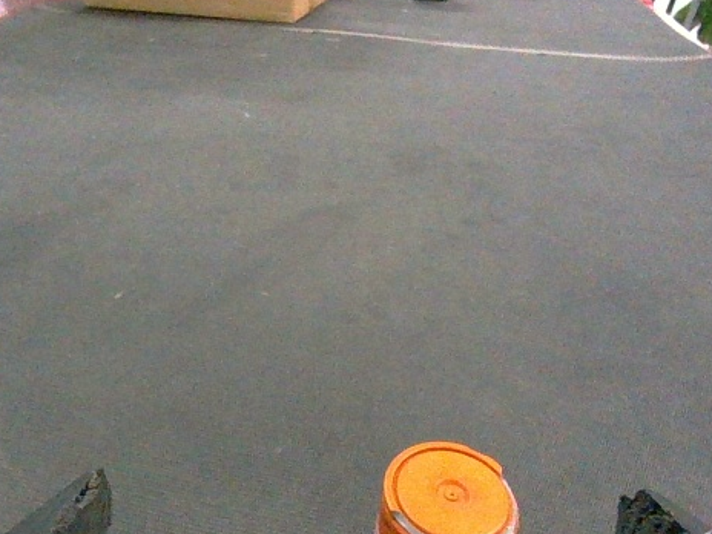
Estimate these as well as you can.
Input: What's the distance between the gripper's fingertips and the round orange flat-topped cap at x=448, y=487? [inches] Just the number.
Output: 4.5
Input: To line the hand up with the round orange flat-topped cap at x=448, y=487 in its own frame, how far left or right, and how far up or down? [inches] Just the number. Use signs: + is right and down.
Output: [1.8, 2.7]
